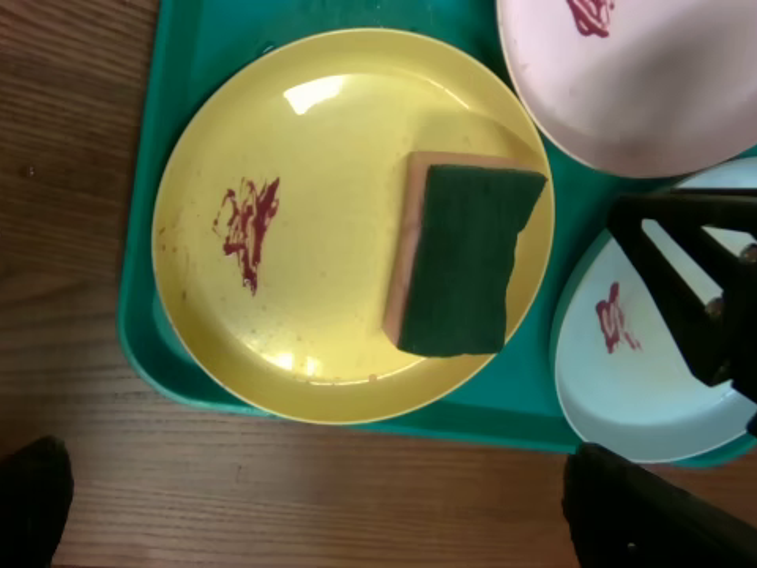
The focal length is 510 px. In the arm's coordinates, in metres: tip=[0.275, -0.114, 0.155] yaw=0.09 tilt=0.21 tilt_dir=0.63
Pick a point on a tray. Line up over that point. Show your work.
Tray: pixel (216, 33)
Spot straight below the gripper: (257, 240)
Offset right in the image ≈ -0.014 m
Offset up in the image ≈ 0.090 m
Image right, in the arm's axes = (cos(yaw), sin(yaw)) = (cos(0.09), sin(0.09)) = (0.996, 0.090)
Image up, in the arm's axes = (-sin(yaw), cos(yaw)) = (-0.090, 0.996)
Move = offset right × image right + offset up × image up = -0.014 × (0.996, 0.090) + 0.090 × (-0.090, 0.996) = (-0.022, 0.088) m
Goal = tip + move = (0.275, -0.114) + (-0.022, 0.088) = (0.253, -0.026) m
Length of the move = √((-0.022)² + 0.088²) = 0.091 m
Already lined up (within 0.02 m)? 0.091 ≥ 0.02, so no
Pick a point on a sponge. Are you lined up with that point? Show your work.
Sponge: pixel (472, 194)
Spot straight below the gripper: (257, 240)
Offset right in the image ≈ 0.091 m
Offset up in the image ≈ 0.026 m
Image right, in the arm's axes = (cos(yaw), sin(yaw)) = (cos(0.09), sin(0.09)) = (0.996, 0.090)
Image up, in the arm's axes = (-sin(yaw), cos(yaw)) = (-0.090, 0.996)
Move = offset right × image right + offset up × image up = 0.091 × (0.996, 0.090) + 0.026 × (-0.090, 0.996) = (0.088, 0.034) m
Goal = tip + move = (0.275, -0.114) + (0.088, 0.034) = (0.363, -0.080) m
Length of the move = √(0.088² + 0.034²) = 0.094 m
Lined up (within 0.02 m)? 0.094 ≥ 0.02, so no
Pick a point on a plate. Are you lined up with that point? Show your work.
Plate: pixel (297, 142)
Spot straight below the gripper: (257, 240)
Offset right in the image ≈ 0.019 m
Offset up in the image ≈ 0.045 m
Image right, in the arm's axes = (cos(yaw), sin(yaw)) = (cos(0.09), sin(0.09)) = (0.996, 0.090)
Image up, in the arm's axes = (-sin(yaw), cos(yaw)) = (-0.090, 0.996)
Move = offset right × image right + offset up × image up = 0.019 × (0.996, 0.090) + 0.045 × (-0.090, 0.996) = (0.015, 0.047) m
Goal = tip + move = (0.275, -0.114) + (0.015, 0.047) = (0.290, -0.067) m
Length of the move = √(0.015² + 0.047²) = 0.049 m
Lined up (within 0.02 m)? 0.049 ≥ 0.02, so no
